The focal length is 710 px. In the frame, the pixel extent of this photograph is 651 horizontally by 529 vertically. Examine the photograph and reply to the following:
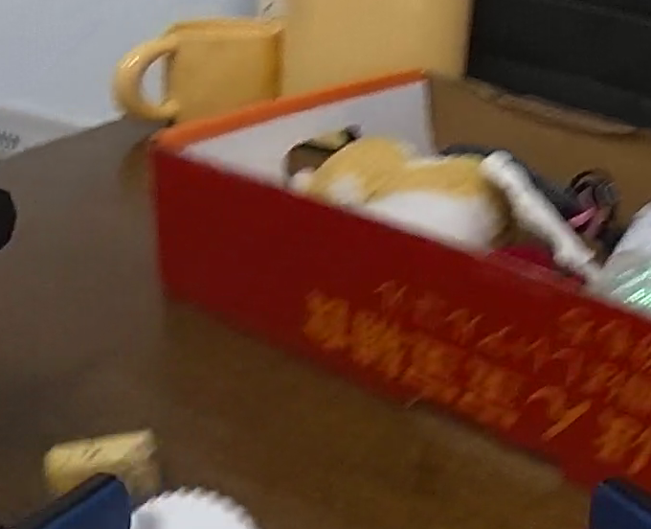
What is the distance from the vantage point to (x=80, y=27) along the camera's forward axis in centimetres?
100.5

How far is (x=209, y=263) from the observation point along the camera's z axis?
28.9 centimetres

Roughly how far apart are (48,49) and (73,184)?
75.8 centimetres

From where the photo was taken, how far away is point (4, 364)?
26.3 cm

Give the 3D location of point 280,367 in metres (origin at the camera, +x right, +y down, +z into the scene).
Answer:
(-0.017, 0.039, 0.272)

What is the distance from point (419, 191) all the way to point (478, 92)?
0.159m

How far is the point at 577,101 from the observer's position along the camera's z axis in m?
0.546

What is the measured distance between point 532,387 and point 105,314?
0.183m

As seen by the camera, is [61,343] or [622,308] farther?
[61,343]

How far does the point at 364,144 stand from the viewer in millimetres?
352

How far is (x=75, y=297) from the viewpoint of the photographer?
311 mm

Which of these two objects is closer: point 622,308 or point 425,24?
point 622,308

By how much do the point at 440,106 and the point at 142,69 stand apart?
0.220 meters

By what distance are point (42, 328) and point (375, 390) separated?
0.472 feet

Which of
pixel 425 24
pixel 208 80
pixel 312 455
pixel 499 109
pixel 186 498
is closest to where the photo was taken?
pixel 186 498

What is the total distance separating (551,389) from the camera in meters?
0.208

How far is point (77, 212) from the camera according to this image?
39.6cm

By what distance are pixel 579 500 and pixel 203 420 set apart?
13.0 centimetres

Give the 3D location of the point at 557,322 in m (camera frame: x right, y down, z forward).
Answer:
(0.067, 0.016, 0.199)

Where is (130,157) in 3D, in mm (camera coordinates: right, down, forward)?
(-137, -76, 484)

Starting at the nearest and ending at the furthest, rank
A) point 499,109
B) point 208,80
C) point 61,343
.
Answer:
point 61,343 < point 499,109 < point 208,80

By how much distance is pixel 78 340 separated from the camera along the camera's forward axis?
0.920 feet

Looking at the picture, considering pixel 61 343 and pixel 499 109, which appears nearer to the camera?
pixel 61 343
